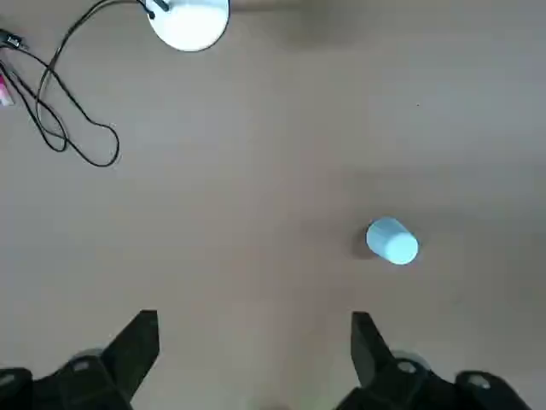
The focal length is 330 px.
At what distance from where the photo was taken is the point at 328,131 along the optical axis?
611mm

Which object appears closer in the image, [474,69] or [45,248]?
[474,69]

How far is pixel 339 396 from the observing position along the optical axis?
71.8 cm

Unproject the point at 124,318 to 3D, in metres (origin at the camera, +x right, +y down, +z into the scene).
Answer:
(-0.311, 0.224, 0.681)

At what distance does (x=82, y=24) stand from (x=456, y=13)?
2.150 feet

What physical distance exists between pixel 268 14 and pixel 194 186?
33.2cm

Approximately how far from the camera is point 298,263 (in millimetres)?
659

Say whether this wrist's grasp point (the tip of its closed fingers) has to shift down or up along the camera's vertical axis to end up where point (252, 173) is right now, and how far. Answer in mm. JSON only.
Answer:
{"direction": "up", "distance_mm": 118}

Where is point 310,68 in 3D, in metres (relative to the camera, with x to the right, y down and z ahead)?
(0.065, -0.252, 0.590)

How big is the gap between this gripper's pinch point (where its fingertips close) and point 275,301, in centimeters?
53.7

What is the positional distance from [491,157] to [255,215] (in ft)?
1.51

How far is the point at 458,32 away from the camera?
0.58 metres

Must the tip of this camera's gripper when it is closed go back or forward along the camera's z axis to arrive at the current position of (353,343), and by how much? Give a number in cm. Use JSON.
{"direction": "back", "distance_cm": 2.2}

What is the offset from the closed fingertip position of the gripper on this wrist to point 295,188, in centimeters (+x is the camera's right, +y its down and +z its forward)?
(4.8, -9.1, 47.5)

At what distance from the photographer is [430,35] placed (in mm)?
579

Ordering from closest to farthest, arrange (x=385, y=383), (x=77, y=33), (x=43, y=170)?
(x=385, y=383) → (x=77, y=33) → (x=43, y=170)

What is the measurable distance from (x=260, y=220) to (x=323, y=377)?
14.64 inches

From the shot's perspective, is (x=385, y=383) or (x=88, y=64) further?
(x=88, y=64)

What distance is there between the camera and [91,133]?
0.61 meters

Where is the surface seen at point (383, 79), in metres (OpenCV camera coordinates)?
(0.196, -0.235, 0.593)

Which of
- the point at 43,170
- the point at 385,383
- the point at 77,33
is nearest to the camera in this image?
the point at 385,383

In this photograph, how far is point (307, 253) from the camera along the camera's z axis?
0.66 meters

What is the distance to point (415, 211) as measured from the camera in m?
0.64

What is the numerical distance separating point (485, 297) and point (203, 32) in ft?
2.45

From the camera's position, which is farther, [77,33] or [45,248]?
[45,248]

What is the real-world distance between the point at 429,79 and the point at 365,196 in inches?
9.44

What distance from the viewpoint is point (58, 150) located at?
61.5 centimetres
